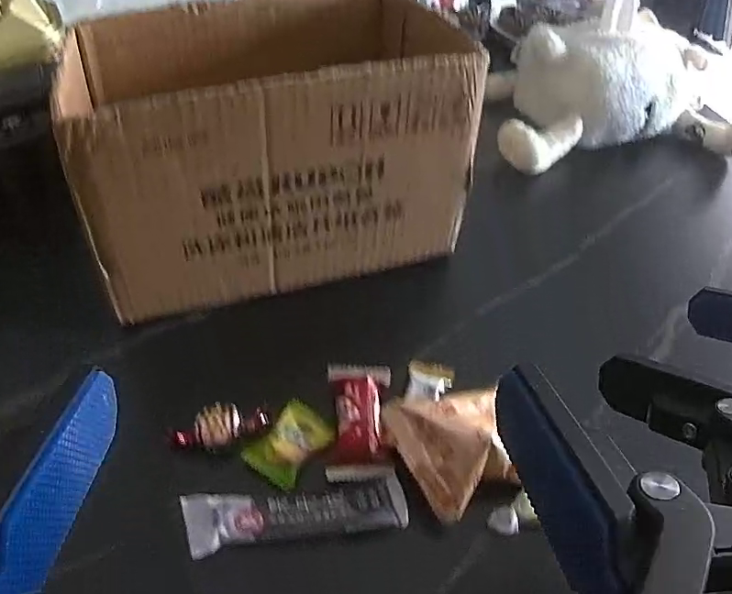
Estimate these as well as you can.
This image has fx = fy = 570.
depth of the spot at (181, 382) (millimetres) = 320
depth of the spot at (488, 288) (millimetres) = 387
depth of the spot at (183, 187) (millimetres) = 276
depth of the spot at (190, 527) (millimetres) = 259
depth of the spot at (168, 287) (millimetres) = 326
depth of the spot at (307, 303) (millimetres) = 368
